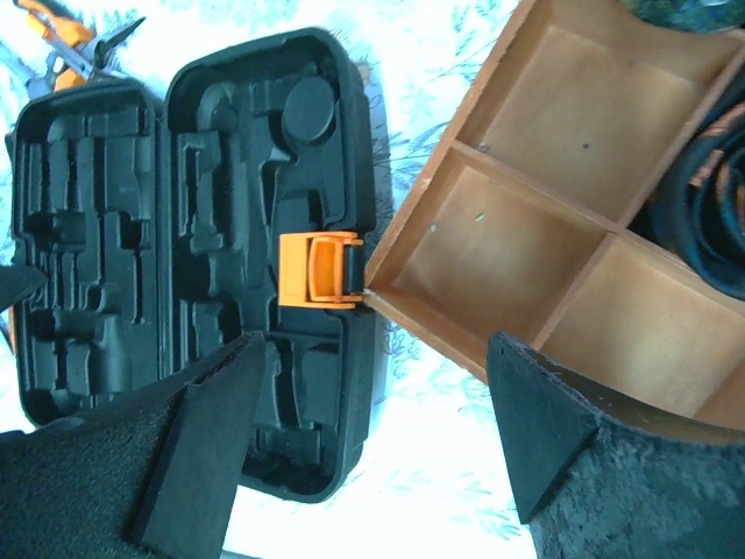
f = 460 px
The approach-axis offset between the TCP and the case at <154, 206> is 15.1 cm.
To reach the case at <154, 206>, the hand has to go left.
